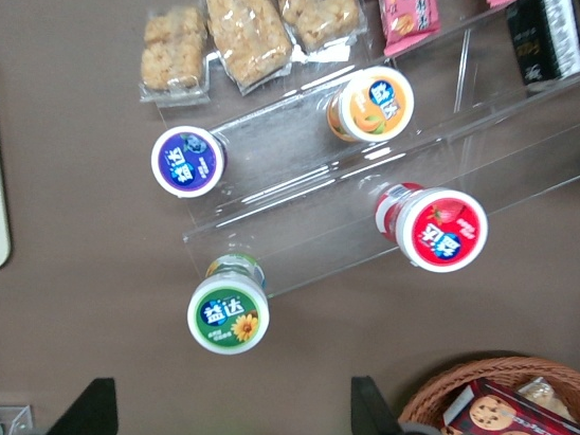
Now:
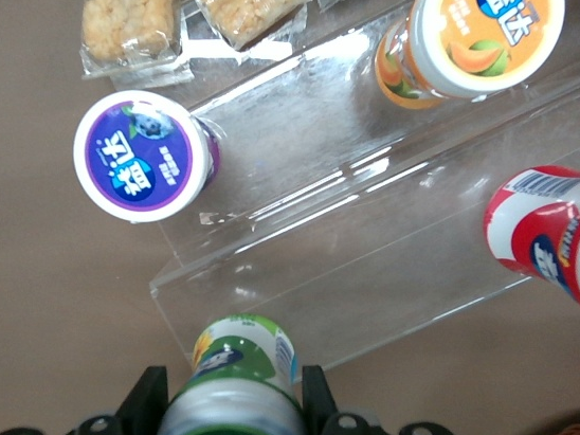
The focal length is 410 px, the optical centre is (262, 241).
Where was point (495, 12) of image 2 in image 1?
[378, 102]
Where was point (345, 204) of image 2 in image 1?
[299, 196]
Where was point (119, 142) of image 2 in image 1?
[177, 153]
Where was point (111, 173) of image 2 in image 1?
[171, 169]
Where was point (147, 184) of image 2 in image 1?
[190, 177]
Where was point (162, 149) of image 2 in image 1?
[200, 159]
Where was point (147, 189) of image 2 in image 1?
[190, 179]
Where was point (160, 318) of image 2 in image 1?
[173, 269]
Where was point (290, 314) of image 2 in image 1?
[263, 258]
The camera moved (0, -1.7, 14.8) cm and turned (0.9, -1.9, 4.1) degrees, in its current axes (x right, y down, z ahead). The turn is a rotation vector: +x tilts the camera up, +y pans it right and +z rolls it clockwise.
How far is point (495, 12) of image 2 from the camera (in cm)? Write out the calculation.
Same point in image 1: (378, 102)
Lens distortion: small
Without the rotation = (378, 102) rotated by (-0.9, 1.9, -4.1) degrees = (382, 99)
Parallax in x = 382 - 495 = -113 px
Pixels from centre = 382 - 262 = 120 px
Depth = (focal length * move right - pixels from centre * move ahead) / parallax = (410 * 0 - 120 * 14.8) / (-113) = (0 - 1776) / (-113) = -1776 / (-113) = 15.7 cm
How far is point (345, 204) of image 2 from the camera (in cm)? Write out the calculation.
Same point in image 1: (299, 196)
Lens distortion: small
Without the rotation = (299, 196) rotated by (-0.9, 1.9, -4.1) degrees = (310, 199)
Parallax in x = 310 - 345 = -35 px
Pixels from centre = 310 - 262 = 48 px
Depth = (focal length * move right - pixels from centre * move ahead) / parallax = (410 * 0 - 48 * 14.8) / (-35) = (0 - 710.4) / (-35) = -710.4 / (-35) = 20.3 cm
